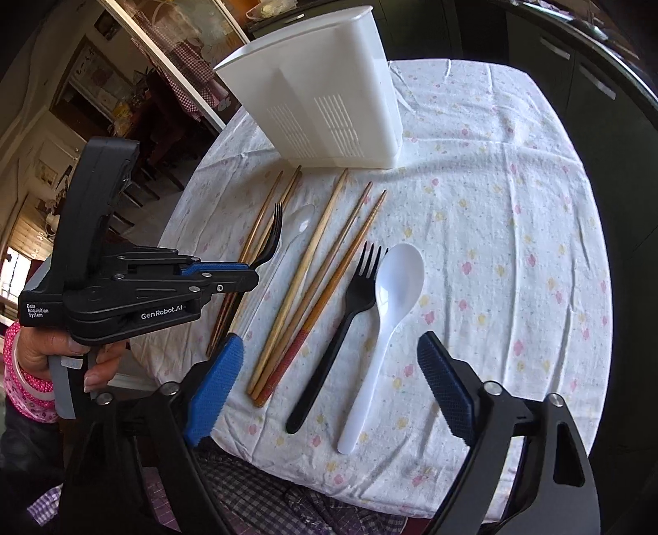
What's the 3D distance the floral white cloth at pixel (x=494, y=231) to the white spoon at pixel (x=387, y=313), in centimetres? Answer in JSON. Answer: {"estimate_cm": 11.5}
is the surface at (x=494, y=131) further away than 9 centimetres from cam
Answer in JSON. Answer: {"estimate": true}
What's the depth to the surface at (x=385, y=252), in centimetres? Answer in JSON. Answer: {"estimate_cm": 19.5}
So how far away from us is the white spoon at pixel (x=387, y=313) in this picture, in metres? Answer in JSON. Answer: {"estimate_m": 0.185}
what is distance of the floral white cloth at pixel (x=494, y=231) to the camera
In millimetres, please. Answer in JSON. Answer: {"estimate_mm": 177}
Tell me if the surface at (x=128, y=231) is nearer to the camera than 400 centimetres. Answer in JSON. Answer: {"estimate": true}
